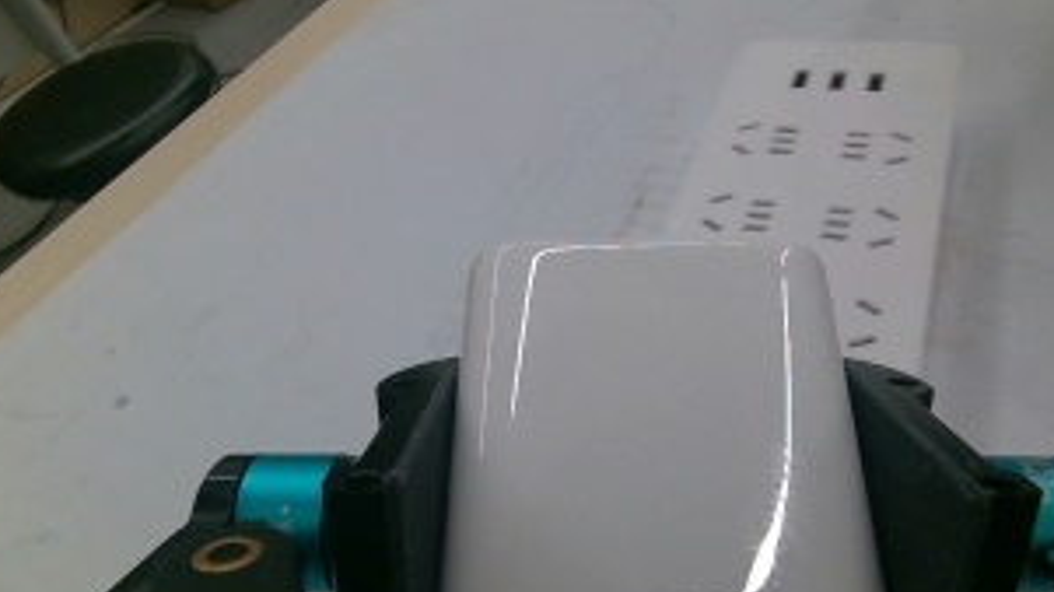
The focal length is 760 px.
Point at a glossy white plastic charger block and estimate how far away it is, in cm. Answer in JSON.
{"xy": [663, 523], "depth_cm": 8.9}
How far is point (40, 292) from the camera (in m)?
0.355
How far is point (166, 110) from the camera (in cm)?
98.4
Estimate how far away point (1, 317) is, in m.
0.348
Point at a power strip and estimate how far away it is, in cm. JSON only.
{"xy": [817, 173], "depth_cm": 25.9}
